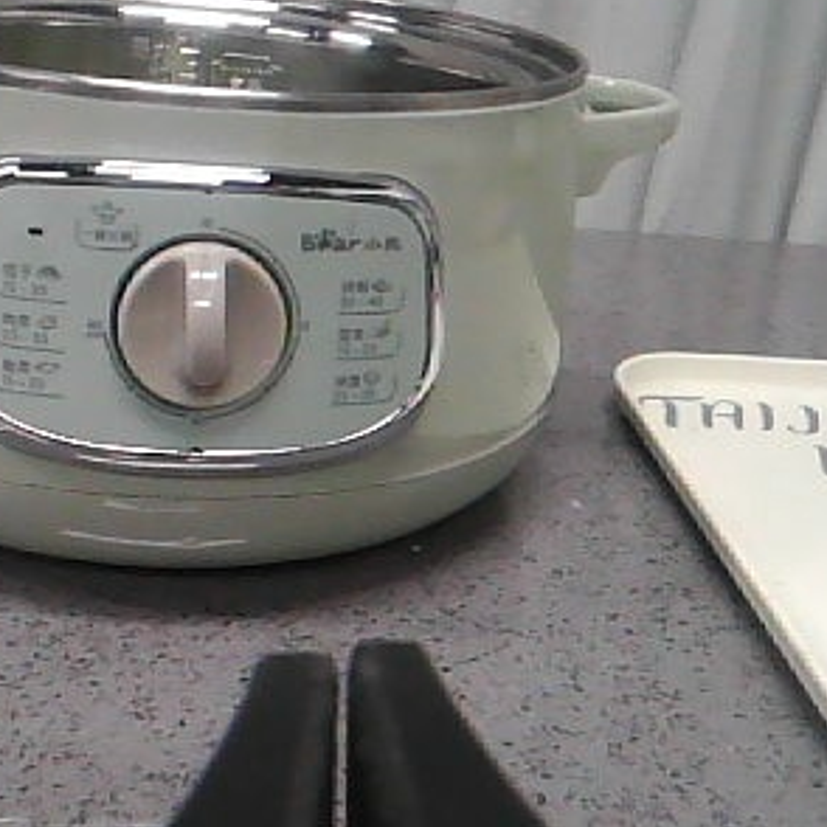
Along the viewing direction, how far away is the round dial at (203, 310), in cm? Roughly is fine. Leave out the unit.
30
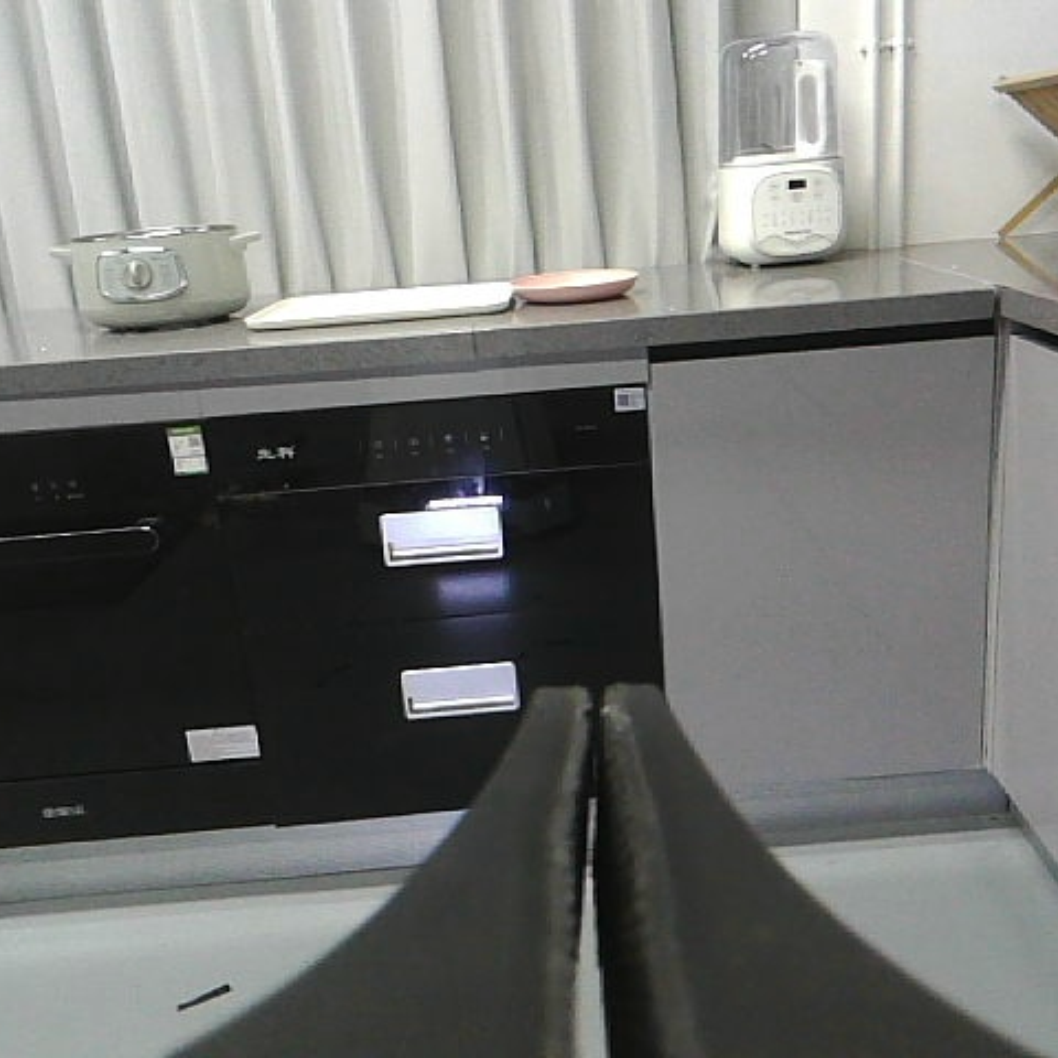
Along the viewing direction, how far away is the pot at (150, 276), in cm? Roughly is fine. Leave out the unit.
156
